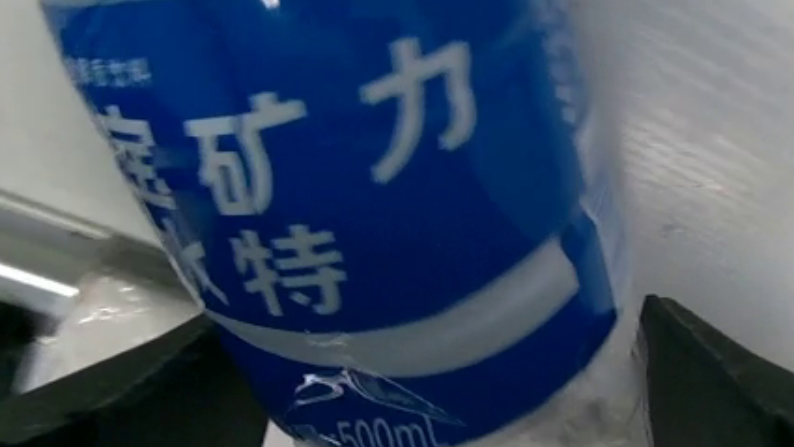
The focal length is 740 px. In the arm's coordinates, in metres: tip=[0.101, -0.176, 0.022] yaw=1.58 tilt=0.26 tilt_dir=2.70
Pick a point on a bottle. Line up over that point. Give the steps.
Bottle: pixel (342, 180)
Where the gripper would land: (454, 261)
Offset right in the image ≈ -0.013 m
Offset up in the image ≈ 0.059 m
Image right, in the arm's axes = (cos(yaw), sin(yaw)) = (cos(1.58), sin(1.58)) = (-0.009, 1.000)
Image up, in the arm's axes = (-sin(yaw), cos(yaw)) = (-1.000, -0.009)
Move = offset right × image right + offset up × image up = -0.013 × (-0.009, 1.000) + 0.059 × (-1.000, -0.009) = (-0.059, -0.014) m
New position = tip + move = (0.101, -0.176) + (-0.059, -0.014) = (0.042, -0.190) m
Length of the move = √((-0.059)² + (-0.014)²) = 0.061 m
Lined up to begin with (within 0.02 m)? 0.061 ≥ 0.02, so no
